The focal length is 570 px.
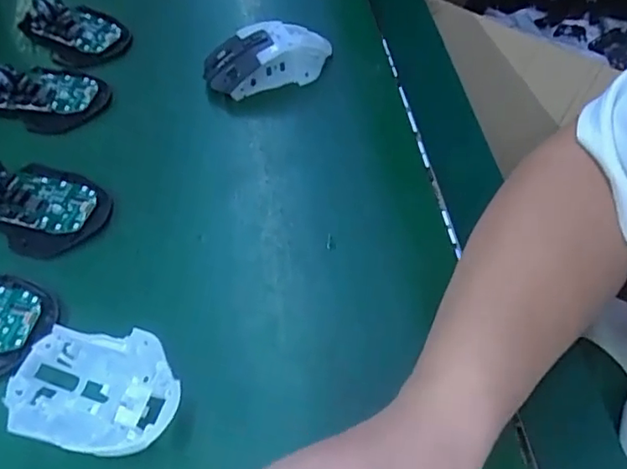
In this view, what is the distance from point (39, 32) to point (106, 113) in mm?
133

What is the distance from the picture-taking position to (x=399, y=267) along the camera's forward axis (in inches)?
15.62

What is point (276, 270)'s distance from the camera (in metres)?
0.402

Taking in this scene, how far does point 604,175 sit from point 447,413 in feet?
0.549

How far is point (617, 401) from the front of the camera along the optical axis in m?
0.418

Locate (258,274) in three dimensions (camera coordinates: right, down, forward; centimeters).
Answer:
(-3.8, 2.8, 40.2)

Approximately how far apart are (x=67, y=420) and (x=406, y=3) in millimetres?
457

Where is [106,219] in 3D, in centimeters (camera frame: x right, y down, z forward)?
(-15.5, -1.2, 43.0)

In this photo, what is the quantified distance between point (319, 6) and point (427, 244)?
0.315 meters

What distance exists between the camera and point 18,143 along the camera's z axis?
48.3 centimetres

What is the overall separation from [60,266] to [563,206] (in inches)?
13.20

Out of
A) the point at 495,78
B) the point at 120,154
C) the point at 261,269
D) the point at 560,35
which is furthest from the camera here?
the point at 560,35

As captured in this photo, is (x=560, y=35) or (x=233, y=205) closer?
(x=233, y=205)

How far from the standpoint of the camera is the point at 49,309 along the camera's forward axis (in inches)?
15.38

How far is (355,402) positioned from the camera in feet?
1.177

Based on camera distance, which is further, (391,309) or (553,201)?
(391,309)

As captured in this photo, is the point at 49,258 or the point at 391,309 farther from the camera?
the point at 49,258

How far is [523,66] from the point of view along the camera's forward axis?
62.3 cm

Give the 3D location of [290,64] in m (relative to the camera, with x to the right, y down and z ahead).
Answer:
(-0.020, -0.147, 0.496)

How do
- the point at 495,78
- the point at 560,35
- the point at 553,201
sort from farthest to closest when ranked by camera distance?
1. the point at 560,35
2. the point at 495,78
3. the point at 553,201

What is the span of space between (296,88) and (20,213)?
245 mm

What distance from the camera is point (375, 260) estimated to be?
40.1 centimetres

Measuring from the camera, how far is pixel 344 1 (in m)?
0.585
